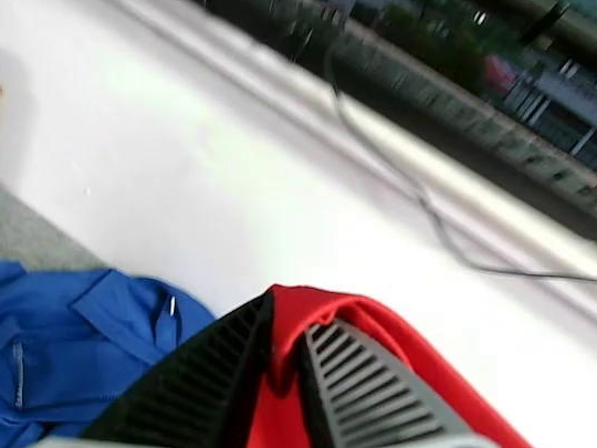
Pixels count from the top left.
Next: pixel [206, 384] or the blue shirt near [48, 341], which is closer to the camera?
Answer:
pixel [206, 384]
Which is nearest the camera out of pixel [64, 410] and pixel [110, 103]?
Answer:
pixel [64, 410]
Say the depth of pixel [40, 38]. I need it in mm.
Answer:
435 millimetres
